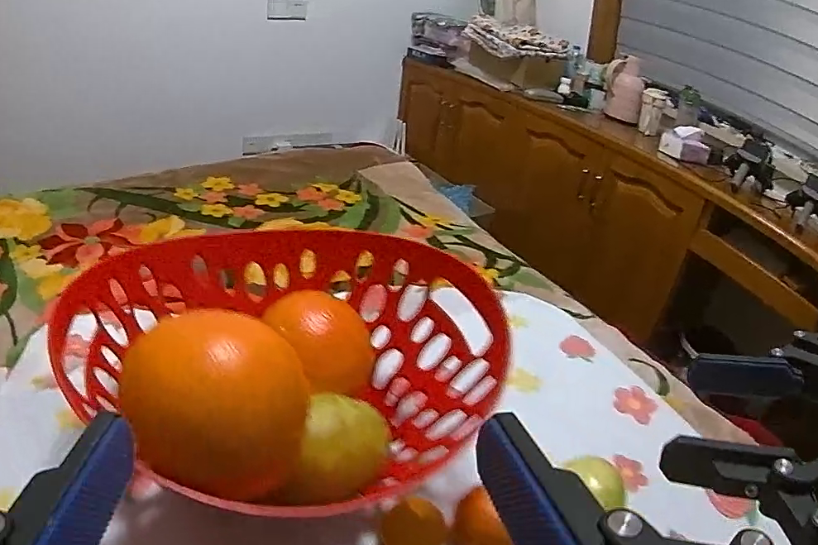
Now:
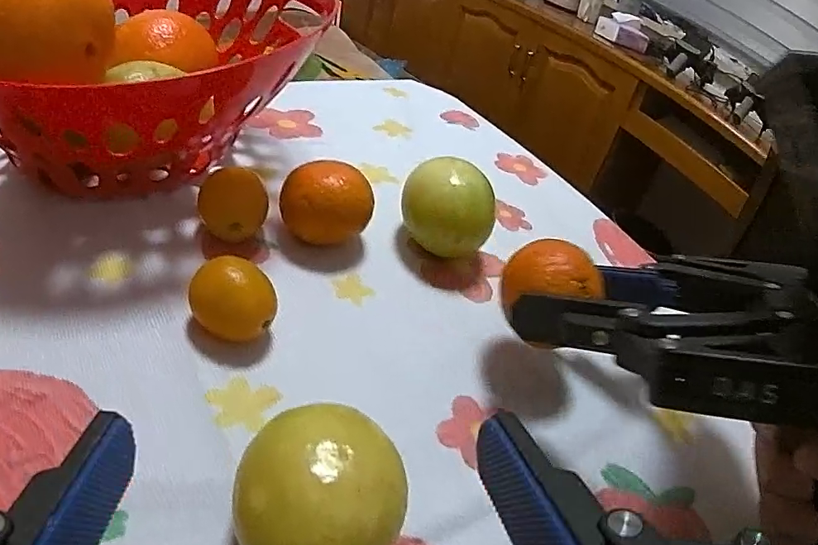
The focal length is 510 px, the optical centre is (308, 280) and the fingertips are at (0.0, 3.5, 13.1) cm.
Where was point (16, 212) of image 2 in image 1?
[190, 523]
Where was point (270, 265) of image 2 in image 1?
out of view
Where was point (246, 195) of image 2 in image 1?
[431, 531]
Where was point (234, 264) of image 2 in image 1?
out of view
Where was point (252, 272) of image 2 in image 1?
out of view
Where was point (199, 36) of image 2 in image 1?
[351, 324]
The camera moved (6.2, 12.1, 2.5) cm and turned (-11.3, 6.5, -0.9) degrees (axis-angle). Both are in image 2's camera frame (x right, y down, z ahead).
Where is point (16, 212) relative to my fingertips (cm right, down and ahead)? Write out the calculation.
Same point in image 1: (190, 523)
Lens distortion: too large to triangulate
Depth by eye: about 24.1 cm
Right of the camera: about -15.8 cm
Down from the camera: about -3.7 cm
Offset = (right, down, depth) - fingertips = (-15.8, -3.7, 24.1) - (0.0, 3.5, 13.1) = (-15.8, -7.2, 11.0) cm
Between the fingers? no
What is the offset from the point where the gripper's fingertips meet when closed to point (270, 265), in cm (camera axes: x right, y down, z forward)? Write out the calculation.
Same point in image 1: out of view, so can't triangulate
Depth by eye: about 24.3 cm
Right of the camera = (x - centre x) * depth / focal length = (270 - 308) * 24.3 / 510 = -1.8 cm
Down from the camera = (y - centre y) * depth / focal length = (265 - 280) * 24.3 / 510 = -0.7 cm
Offset = (right, down, depth) - fingertips = (-1.8, -0.7, 24.3) - (0.0, 3.5, 13.1) = (-1.8, -4.2, 11.2) cm
Between the fingers? no
